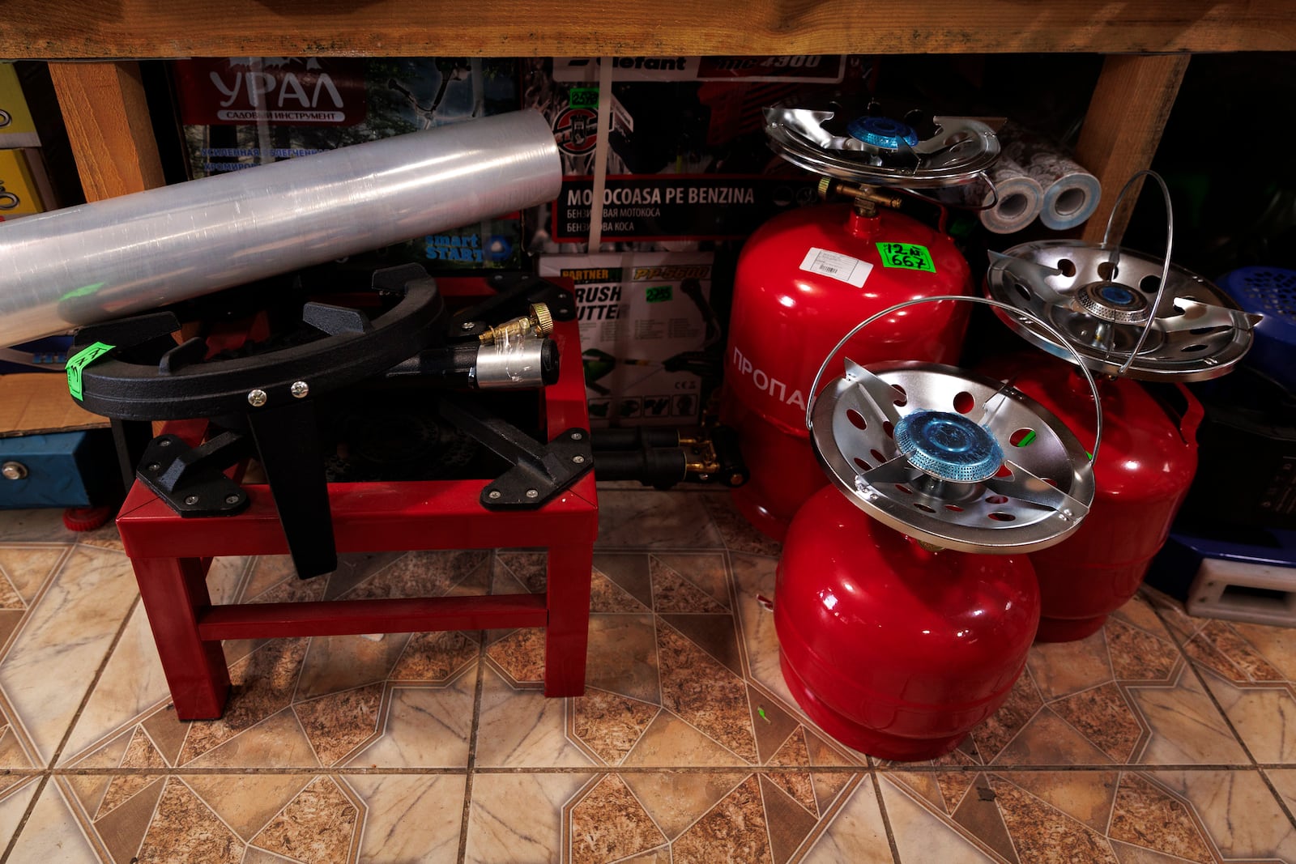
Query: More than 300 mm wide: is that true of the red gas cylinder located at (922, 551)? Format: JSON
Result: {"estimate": false}
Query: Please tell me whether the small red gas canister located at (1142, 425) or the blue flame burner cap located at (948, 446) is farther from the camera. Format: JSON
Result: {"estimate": "small red gas canister"}
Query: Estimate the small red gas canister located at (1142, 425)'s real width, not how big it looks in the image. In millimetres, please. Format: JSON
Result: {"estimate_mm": 214}
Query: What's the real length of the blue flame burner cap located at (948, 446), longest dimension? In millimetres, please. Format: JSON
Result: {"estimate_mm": 83}
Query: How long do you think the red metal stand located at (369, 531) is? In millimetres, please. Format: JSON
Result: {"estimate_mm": 359}
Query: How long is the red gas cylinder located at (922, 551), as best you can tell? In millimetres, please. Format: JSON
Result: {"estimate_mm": 367}
